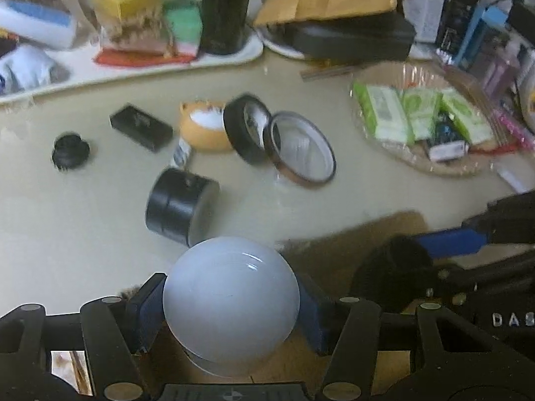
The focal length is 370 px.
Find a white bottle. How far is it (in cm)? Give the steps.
Position in the image: (230, 289)
Opposite edges: (177, 340), (286, 261)
Size in pixels = √((286 - 177)² + (340 - 261)²) = 135 px
Real size ≈ 4.9 cm
Distance from the camera = focal length × real size / size in pixels = 370 × 4.9 / 135 = 13.4 cm
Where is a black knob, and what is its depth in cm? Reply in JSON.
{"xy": [71, 155], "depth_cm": 33.9}
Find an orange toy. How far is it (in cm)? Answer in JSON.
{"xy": [203, 125], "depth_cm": 34.4}
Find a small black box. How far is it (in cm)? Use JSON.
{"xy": [141, 126], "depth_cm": 37.5}
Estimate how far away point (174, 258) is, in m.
0.30
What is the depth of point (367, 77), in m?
0.48
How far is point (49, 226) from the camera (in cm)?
30.6
